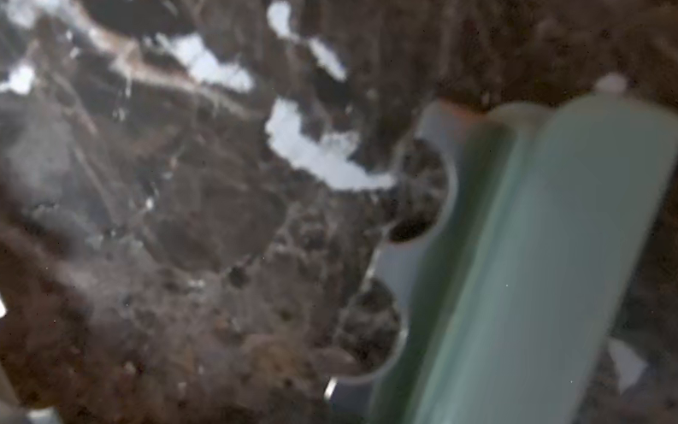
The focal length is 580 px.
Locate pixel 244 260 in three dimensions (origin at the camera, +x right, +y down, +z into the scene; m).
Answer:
(-0.015, 0.007, 0.091)

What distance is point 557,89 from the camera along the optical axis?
0.10 meters

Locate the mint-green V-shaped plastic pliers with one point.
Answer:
[454,403]

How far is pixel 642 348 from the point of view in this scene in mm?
110

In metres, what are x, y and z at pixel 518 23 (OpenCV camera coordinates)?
(0.024, -0.026, 0.098)

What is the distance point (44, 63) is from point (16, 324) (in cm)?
3.9

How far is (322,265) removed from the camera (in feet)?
0.31

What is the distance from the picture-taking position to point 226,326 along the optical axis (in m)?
0.09

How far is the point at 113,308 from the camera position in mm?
86

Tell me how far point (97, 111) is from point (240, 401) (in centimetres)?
4.9

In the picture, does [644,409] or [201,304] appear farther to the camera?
[644,409]

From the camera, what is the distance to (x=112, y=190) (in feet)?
0.28

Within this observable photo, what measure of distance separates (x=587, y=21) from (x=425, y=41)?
23 mm

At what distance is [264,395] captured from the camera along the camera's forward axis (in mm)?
95

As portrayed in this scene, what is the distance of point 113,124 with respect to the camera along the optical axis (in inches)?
3.26

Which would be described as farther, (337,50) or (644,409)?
(644,409)
